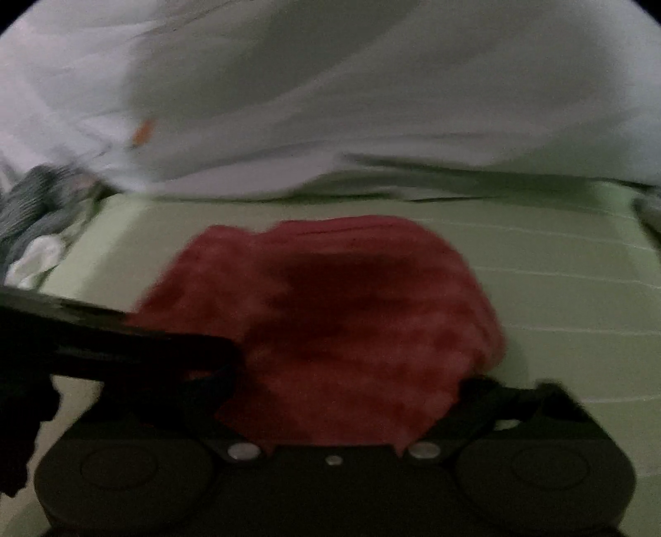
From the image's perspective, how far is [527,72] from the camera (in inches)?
6.45

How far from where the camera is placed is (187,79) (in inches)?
10.39

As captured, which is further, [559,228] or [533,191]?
[533,191]

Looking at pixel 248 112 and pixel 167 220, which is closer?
pixel 248 112

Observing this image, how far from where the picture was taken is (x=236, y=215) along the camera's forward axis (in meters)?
0.310

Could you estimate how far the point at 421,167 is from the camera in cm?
24.1

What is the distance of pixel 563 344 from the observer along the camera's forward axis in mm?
140

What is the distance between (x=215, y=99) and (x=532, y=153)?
32.2 centimetres

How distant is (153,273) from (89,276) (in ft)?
0.506

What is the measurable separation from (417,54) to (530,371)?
24.7cm

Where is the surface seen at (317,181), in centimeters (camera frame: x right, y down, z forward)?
(-1.7, -9.9, 27.5)

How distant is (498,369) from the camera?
143mm

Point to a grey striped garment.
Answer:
[37,207]

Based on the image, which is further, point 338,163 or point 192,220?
point 192,220

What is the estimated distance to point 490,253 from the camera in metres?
0.200

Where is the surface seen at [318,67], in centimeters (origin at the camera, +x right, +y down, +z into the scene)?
(-1.6, -20.1, 22.8)

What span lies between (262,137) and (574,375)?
0.338 metres

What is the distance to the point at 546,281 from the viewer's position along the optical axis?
172 mm
